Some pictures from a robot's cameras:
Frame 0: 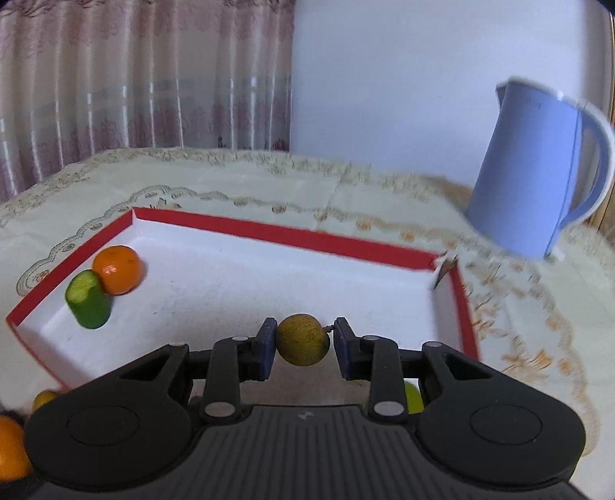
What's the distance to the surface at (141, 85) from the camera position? Approximately 0.723 meters.
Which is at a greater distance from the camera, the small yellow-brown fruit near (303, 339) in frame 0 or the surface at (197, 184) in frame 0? The surface at (197, 184) in frame 0.
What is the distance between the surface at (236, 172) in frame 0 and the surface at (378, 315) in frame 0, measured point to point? Approximately 0.350 meters.
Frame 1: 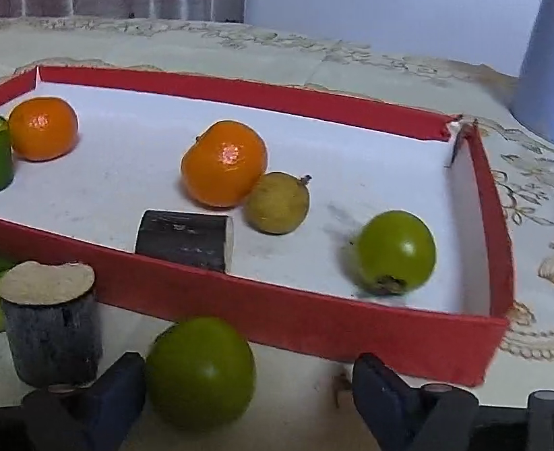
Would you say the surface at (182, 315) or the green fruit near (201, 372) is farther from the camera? The surface at (182, 315).
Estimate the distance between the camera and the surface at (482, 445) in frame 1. Approximately 0.081 meters.
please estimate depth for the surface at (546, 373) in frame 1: Approximately 0.181 meters.
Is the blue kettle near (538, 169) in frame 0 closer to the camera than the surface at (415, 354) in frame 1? Nope.
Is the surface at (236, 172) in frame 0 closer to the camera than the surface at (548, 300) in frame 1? Nope.
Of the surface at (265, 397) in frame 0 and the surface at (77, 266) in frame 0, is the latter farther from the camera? Yep.
